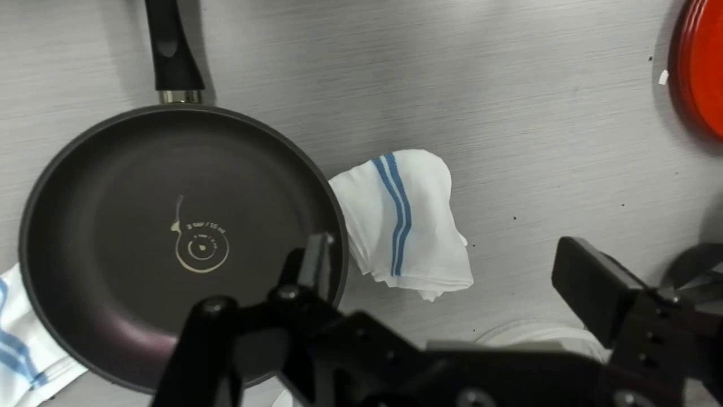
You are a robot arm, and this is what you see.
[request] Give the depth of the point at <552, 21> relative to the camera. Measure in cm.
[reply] 46.9 centimeters
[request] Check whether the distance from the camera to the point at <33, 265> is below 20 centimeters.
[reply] no
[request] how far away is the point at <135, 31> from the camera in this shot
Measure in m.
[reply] 0.416 meters
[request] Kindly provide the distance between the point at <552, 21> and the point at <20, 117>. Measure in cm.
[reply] 57.8 centimeters
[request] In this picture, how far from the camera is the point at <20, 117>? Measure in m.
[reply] 0.422 meters
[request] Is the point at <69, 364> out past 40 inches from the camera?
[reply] no
